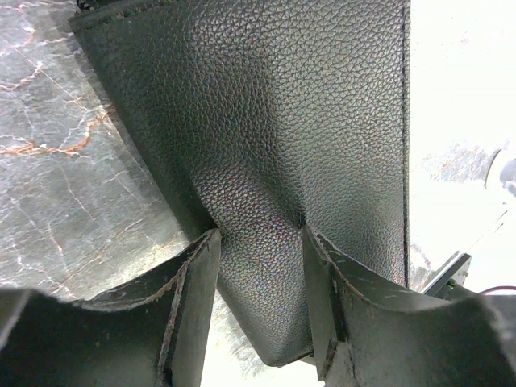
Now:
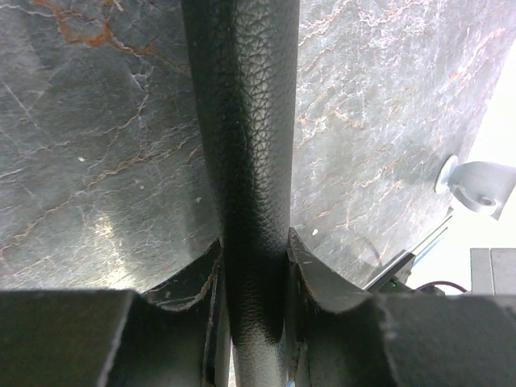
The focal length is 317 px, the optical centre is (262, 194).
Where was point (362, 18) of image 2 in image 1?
hidden
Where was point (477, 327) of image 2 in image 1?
on the gripper
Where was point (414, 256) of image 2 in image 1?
[469, 257]
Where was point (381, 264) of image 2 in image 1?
[435, 268]
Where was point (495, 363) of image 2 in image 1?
on the gripper
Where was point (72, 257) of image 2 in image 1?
hidden
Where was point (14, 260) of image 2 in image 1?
hidden
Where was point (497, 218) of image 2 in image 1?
out of view
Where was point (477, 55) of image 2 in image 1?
out of view
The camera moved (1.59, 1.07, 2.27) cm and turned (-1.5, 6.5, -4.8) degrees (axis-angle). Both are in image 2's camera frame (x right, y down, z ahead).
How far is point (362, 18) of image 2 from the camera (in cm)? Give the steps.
Same point in image 1: hidden, so can't triangulate
Estimated depth ≈ 20.9 cm
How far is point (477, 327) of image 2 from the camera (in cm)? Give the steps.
Same point in image 1: it moves with the camera, so can't triangulate
Estimated depth ≈ 3.2 cm
